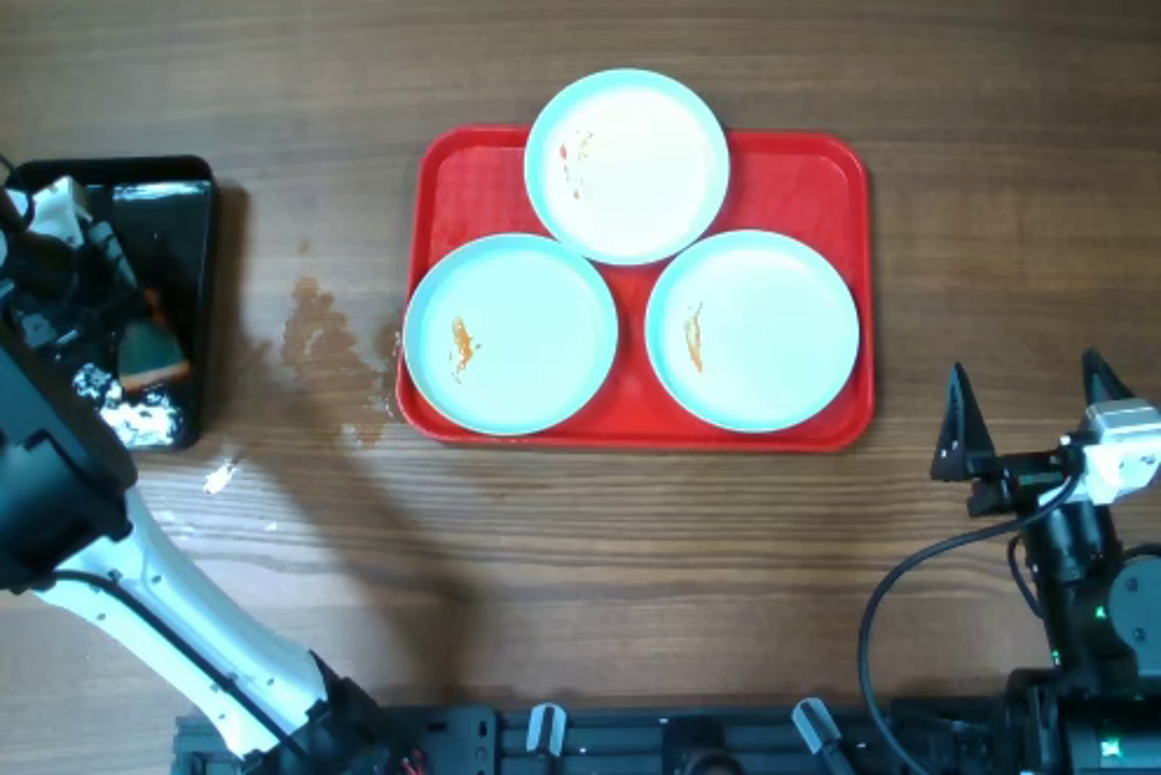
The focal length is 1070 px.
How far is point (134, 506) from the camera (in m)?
0.582
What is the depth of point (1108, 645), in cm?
61.3
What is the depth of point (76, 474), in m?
0.530
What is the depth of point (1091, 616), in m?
0.615
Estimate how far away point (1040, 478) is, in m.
0.676
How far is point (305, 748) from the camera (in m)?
0.672
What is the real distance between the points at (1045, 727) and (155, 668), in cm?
52.1
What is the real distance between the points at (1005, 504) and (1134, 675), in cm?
14.7
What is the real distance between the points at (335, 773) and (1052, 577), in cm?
48.1
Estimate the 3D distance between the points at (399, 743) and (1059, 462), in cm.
47.9
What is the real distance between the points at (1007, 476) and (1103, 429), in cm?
11.9
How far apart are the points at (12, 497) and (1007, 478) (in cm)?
55.9
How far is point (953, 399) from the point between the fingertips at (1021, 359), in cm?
5.7
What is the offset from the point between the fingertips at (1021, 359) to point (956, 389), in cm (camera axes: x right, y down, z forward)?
-5.1, 2.1, -1.8
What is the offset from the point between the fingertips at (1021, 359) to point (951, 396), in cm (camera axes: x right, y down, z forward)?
-5.1, 2.6, -0.9
